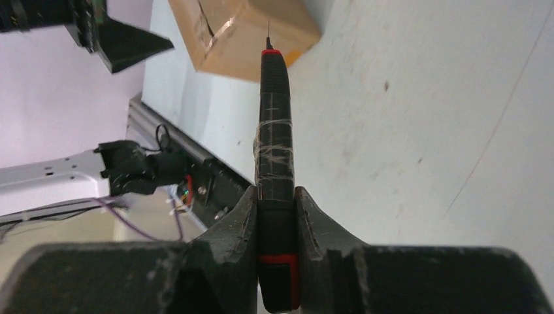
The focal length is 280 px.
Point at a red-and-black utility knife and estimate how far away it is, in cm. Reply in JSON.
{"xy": [277, 244], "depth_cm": 10.7}
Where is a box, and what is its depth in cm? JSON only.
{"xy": [222, 24], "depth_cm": 25.7}
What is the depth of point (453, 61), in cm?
24.3
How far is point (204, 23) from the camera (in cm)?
27.5
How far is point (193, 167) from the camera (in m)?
0.527
